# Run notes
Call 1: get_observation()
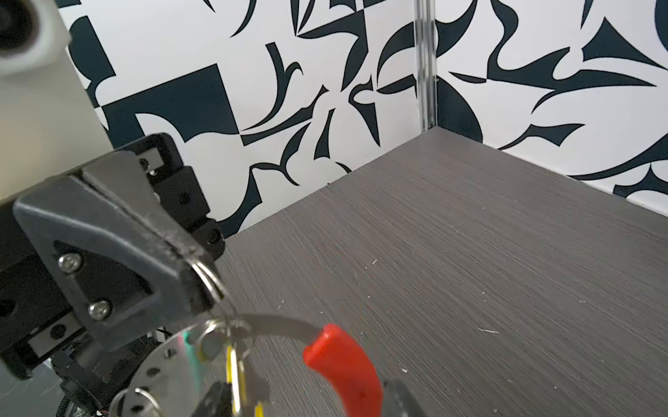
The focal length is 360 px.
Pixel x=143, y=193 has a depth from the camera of 13 cm.
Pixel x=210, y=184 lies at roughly 73 cm from the camera.
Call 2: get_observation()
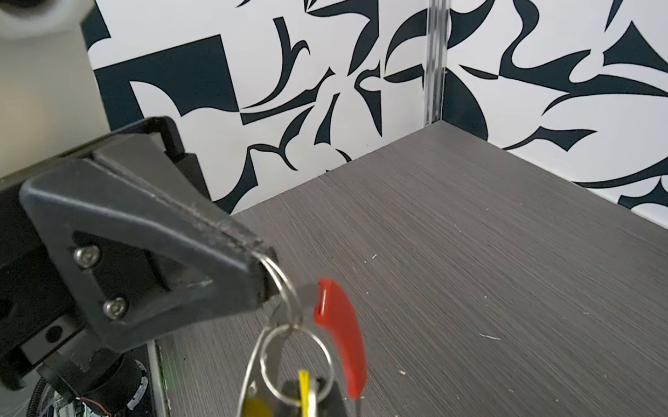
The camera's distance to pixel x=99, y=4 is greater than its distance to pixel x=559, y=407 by 9 cm.
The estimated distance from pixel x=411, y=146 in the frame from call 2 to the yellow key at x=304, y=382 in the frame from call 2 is 77 cm.
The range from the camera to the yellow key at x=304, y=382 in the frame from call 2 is 9 cm.
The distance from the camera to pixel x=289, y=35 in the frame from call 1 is 69 cm.
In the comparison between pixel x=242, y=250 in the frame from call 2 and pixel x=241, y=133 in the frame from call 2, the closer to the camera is pixel x=242, y=250 in the frame from call 2.
